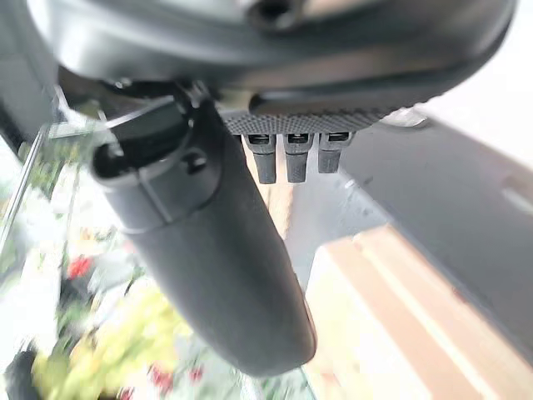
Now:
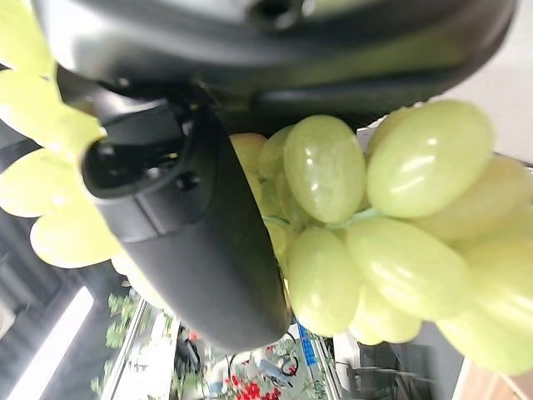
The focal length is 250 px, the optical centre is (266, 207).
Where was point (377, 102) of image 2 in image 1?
on the gripper
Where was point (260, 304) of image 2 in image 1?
on the gripper
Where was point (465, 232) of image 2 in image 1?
out of view
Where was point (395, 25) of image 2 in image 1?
on the gripper
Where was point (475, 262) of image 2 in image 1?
out of view
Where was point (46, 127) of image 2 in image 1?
out of view
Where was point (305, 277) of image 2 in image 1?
out of view
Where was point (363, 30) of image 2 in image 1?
on the gripper
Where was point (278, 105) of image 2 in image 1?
on the gripper
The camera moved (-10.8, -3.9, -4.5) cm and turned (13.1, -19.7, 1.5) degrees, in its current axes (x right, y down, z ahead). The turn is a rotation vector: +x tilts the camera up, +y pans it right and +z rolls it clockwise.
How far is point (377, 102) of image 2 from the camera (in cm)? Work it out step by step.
Match in image 1: it moves with the camera, so can't triangulate
Depth ≈ 6.2 cm
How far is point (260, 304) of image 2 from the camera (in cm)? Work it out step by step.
Match in image 1: it moves with the camera, so can't triangulate
Depth ≈ 7.9 cm
